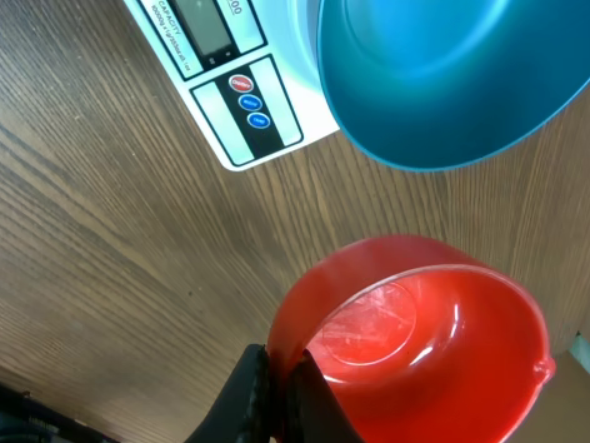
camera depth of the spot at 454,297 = 4.0 inches
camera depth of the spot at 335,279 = 3.1 inches
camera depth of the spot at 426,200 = 16.1 inches
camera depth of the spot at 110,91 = 9.9 inches
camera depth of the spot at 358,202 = 15.0 inches
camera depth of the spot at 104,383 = 17.4 inches
